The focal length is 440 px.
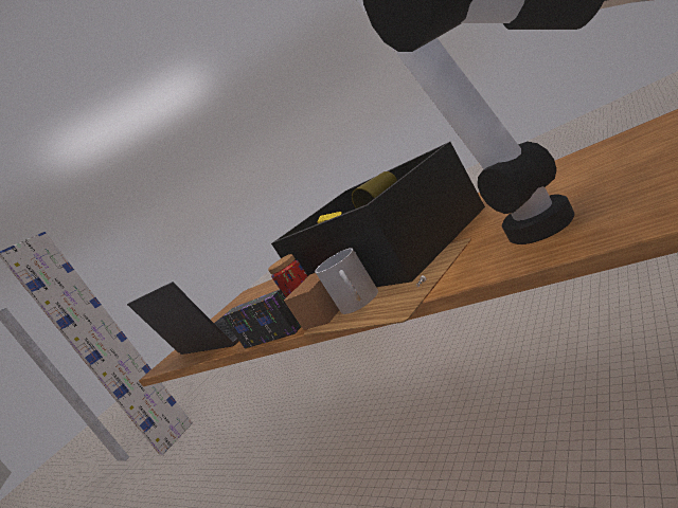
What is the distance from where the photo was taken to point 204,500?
2002 millimetres

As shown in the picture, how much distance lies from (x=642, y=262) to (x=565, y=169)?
113.4 centimetres

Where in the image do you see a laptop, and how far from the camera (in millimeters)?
(182, 321), 1199 millimeters

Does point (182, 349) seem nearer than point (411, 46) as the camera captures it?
No

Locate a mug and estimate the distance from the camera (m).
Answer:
(346,282), 0.821 m

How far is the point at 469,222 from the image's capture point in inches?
38.09

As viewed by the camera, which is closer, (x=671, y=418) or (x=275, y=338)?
(x=275, y=338)

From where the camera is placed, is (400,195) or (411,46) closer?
(411,46)

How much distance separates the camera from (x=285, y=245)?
1.088 meters

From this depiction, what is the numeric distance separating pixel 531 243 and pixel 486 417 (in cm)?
98.4

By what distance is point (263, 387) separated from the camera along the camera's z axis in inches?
109.82

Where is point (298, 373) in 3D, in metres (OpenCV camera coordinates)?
(-0.248, 0.724, 2.694)

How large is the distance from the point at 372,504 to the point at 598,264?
1186 mm

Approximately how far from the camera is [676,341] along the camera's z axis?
1338mm

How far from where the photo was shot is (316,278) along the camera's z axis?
3.072ft

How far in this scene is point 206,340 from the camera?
1208 millimetres

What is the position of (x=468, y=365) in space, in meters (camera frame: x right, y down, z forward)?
(0.529, 0.455, 1.806)

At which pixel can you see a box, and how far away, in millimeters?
(262, 320), 987 millimeters

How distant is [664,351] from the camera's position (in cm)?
132.7

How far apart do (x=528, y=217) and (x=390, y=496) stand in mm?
1100
